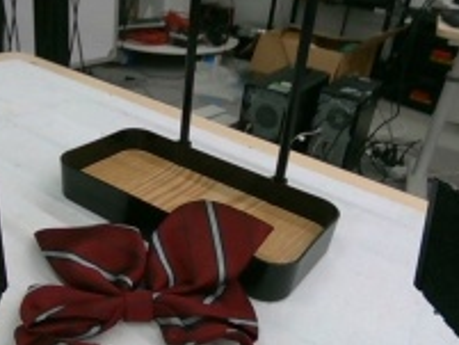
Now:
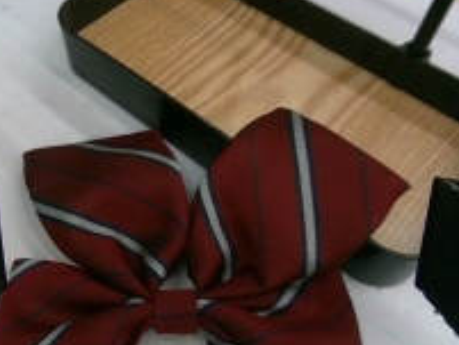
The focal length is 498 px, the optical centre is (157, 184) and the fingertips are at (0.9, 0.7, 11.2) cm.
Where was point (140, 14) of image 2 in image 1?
[110, 167]
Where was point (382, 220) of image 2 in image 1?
[259, 245]
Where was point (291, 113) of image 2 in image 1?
[205, 200]
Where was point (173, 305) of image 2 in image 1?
[138, 298]
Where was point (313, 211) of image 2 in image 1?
[221, 244]
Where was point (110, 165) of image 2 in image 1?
[95, 231]
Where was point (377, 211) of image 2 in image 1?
[257, 241]
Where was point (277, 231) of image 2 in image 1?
[200, 256]
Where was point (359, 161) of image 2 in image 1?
[245, 218]
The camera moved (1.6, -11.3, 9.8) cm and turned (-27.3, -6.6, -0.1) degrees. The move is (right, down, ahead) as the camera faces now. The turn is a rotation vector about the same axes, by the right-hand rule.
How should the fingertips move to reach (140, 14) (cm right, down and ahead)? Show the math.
Same point in image 1: (110, 167)
Lens distortion: small
Without the rotation = (110, 167) rotated by (27.3, 6.6, 0.1) degrees = (166, -95)
Parallax in y = -95 - 14 = -109 px
Pixels from centre = -95 - 184 = -279 px
Depth = (focal length * move down - pixels from centre * move ahead) / parallax = (498 * (-11.3) - (-279) * 9.8) / (-109) = (-5627.4 - (-2734.2)) / (-109) = -2893.2 / (-109) = 26.5 cm
Right of the camera = (x - centre x) * depth / focal length = (140 - 157) * 26.5 / 498 = -0.9 cm
Down from the camera = (y - centre y) * depth / focal length = (14 - 184) * 26.5 / 498 = -9.0 cm
Offset = (right, down, depth) - fingertips = (-0.9, -9.0, 26.5) - (0.9, 0.7, 11.2) = (-1.8, -9.7, 15.3) cm
Between the fingers? no
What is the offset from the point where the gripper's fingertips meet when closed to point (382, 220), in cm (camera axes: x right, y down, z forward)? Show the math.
Same point in image 1: (259, 245)
Lens distortion: small
Without the rotation = (259, 245) rotated by (27.3, 6.6, 0.1) degrees = (330, -2)
Parallax in y = -2 - 220 = -222 px
Pixels from centre = -2 - 184 = -186 px
Depth = (focal length * move down - pixels from centre * move ahead) / parallax = (498 * (-11.3) - (-186) * 9.8) / (-222) = (-5627.4 - (-1822.8)) / (-222) = -3804.6 / (-222) = 17.1 cm
Right of the camera = (x - centre x) * depth / focal length = (382 - 157) * 17.1 / 498 = 7.7 cm
Down from the camera = (y - centre y) * depth / focal length = (220 - 184) * 17.1 / 498 = 1.2 cm
Offset = (right, down, depth) - fingertips = (7.7, 1.2, 17.1) - (0.9, 0.7, 11.2) = (6.8, 0.5, 5.9) cm
Between the fingers? no
